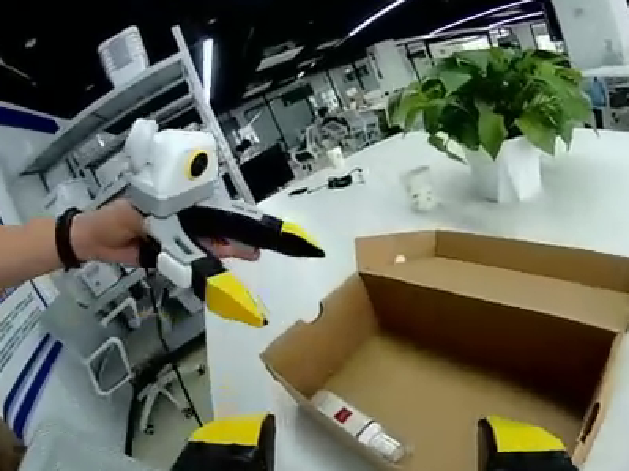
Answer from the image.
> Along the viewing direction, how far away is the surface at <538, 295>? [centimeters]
25.6 cm
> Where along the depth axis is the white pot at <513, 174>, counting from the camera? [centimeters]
52.0 cm
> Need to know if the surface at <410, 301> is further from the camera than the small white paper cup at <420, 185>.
no
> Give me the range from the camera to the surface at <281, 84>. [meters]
5.728 m
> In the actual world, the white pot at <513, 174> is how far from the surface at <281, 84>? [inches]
234.4 in
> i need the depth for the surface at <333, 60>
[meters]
5.623 m
